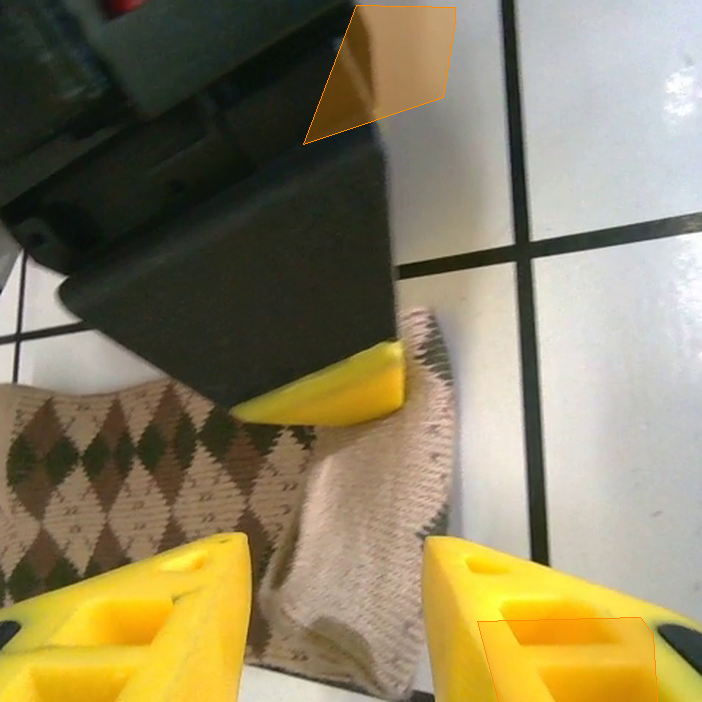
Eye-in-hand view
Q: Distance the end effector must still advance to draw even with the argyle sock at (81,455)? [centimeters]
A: Roughly 8.8 centimeters
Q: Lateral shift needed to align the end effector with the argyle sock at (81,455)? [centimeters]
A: Left 8.4 centimeters
